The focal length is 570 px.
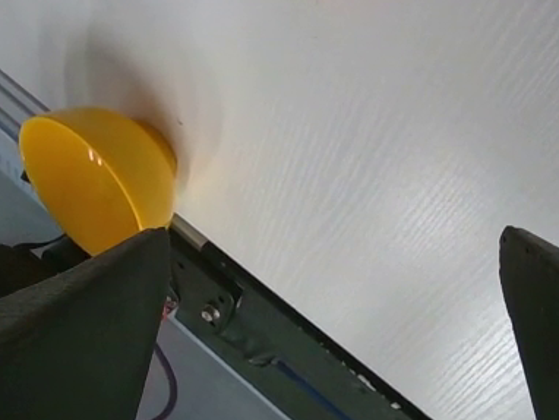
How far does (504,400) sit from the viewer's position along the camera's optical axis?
1.065 feet

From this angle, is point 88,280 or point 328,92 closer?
point 88,280

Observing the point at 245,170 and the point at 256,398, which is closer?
the point at 245,170

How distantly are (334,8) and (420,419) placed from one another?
0.279m

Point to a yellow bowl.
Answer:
(97,174)

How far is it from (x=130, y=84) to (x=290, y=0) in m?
0.152

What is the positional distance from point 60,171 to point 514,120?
0.979 feet

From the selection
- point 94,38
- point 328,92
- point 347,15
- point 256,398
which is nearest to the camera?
point 347,15

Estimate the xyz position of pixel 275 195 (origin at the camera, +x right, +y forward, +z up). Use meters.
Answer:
(-0.002, 0.347, 0.009)

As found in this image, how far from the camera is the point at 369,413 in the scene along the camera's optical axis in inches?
16.43

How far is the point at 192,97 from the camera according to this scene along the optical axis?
0.344 metres

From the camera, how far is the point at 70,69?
40.8 cm

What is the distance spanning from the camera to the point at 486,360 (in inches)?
12.41

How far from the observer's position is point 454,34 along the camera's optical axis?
0.725 feet

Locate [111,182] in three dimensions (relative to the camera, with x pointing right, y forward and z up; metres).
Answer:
(-0.115, 0.408, 0.020)

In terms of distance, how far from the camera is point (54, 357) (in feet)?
0.313

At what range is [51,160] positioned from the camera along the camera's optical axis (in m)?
0.392

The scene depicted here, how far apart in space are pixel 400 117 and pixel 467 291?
102 millimetres
